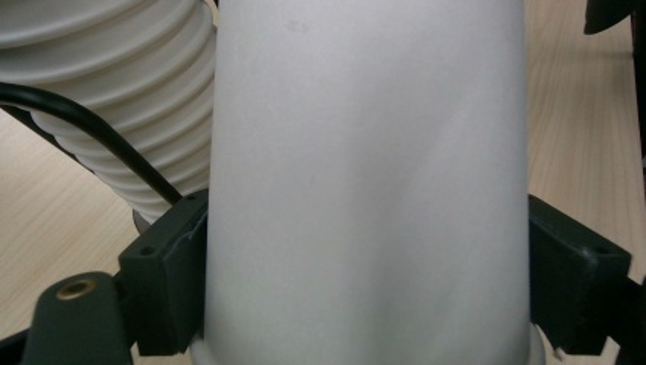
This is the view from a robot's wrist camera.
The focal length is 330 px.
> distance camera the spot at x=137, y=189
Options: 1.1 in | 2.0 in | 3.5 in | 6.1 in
6.1 in
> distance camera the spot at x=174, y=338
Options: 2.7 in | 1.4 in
2.7 in
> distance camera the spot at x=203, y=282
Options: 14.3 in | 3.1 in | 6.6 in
3.1 in
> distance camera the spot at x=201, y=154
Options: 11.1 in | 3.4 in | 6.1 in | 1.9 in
6.1 in
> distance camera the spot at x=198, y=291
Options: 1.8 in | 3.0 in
3.0 in
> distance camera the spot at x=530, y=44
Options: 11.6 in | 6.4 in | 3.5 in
11.6 in
